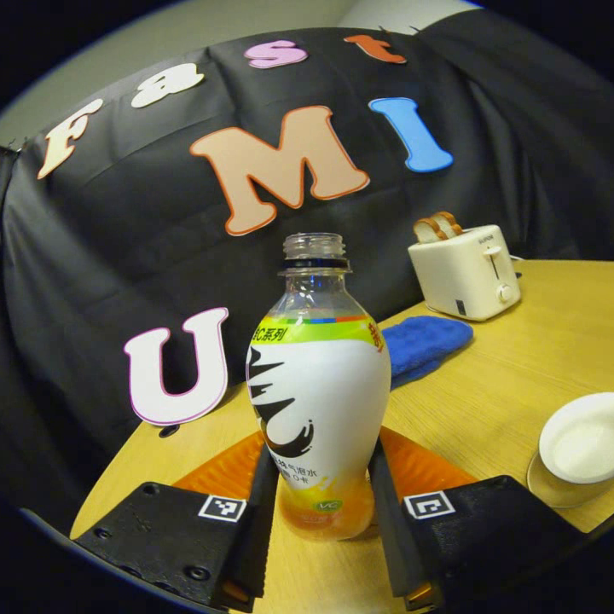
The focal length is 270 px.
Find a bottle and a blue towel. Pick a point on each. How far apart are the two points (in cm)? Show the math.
Bottle: pixel (317, 352), depth: about 8.6 cm
Blue towel: pixel (423, 338), depth: about 40.4 cm
Gap across the image: about 16.2 cm
Depth gap = 40.4 - 8.6 = 31.8 cm
Straight-line distance = sqrt(gap across the image^2 + depth gap^2) = sqrt(16.2^2 + 31.8^2) = 35.7 cm
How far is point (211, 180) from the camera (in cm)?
56.1
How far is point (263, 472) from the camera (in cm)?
9.0
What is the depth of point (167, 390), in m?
0.586
